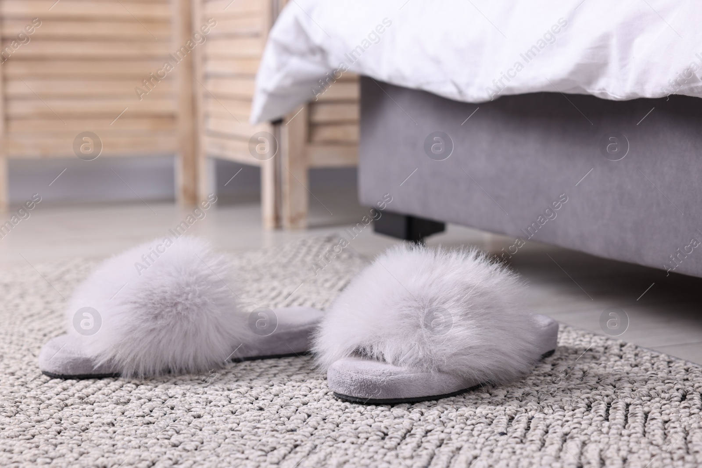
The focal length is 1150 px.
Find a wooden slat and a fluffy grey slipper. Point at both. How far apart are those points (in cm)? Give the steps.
Wooden slat: pixel (107, 144), depth ≈ 214.3 cm
Fluffy grey slipper: pixel (167, 316), depth ≈ 99.7 cm
Gap across the image ≈ 37.7 cm
Depth gap = 214.3 - 99.7 = 114.6 cm
Distance = √(gap across the image² + depth gap²) = √(37.7² + 114.6²) = 120.6 cm
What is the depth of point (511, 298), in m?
0.998
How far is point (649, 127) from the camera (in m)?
1.120
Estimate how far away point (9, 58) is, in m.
2.074
